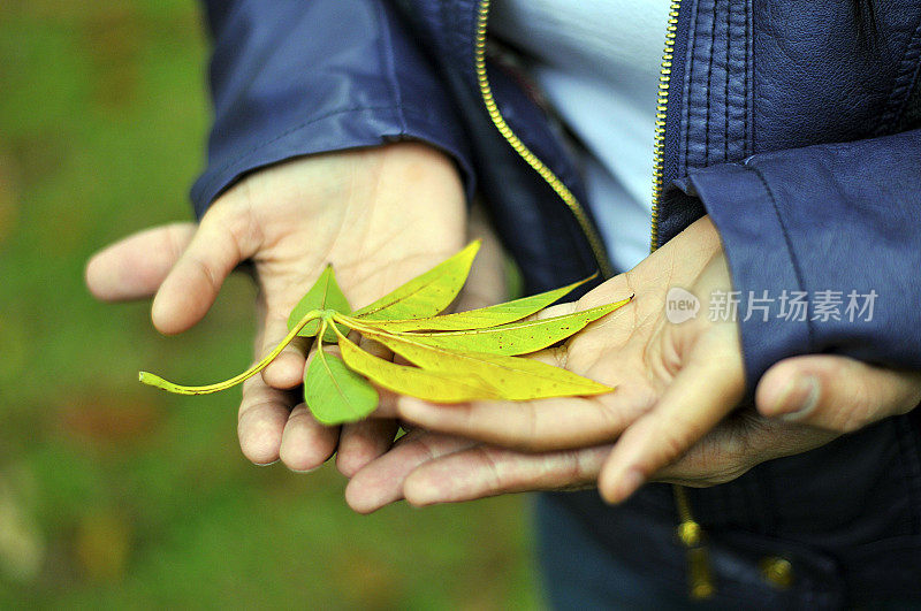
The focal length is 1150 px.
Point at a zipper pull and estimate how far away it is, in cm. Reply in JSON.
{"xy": [693, 549], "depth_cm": 49.7}
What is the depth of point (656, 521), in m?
0.504
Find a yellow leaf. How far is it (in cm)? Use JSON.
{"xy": [492, 368], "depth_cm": 39.4}
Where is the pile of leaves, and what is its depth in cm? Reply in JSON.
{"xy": [424, 345], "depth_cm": 41.0}
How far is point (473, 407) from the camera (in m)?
0.375
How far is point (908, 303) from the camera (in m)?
0.364
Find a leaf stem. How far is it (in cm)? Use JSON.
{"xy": [237, 379], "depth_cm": 43.1}
